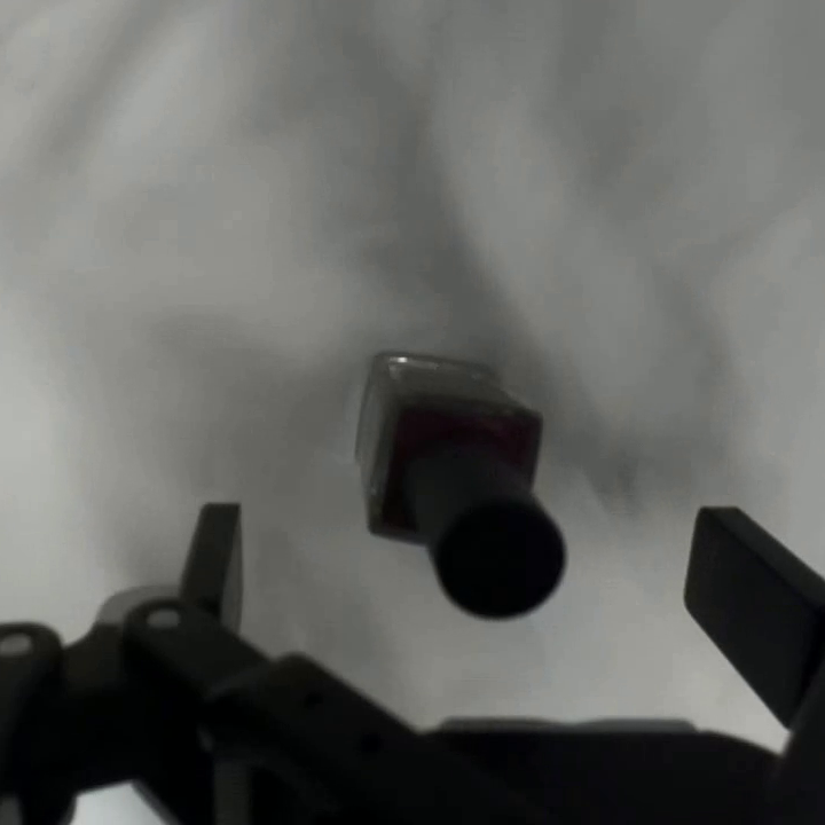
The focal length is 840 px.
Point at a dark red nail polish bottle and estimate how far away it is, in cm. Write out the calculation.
Position in the image: (455, 424)
Endpoints: (364, 500), (535, 470)
Size in the image = √((535 − 364)² + (500 − 470)²) = 174 px
Actual size ≈ 2.9 cm
Distance from the camera = focal length × actual size ÷ size in the image = 840 × 2.9 ÷ 174 = 14.0 cm
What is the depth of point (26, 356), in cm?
18.1
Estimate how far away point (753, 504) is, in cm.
18.7
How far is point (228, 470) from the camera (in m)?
0.188
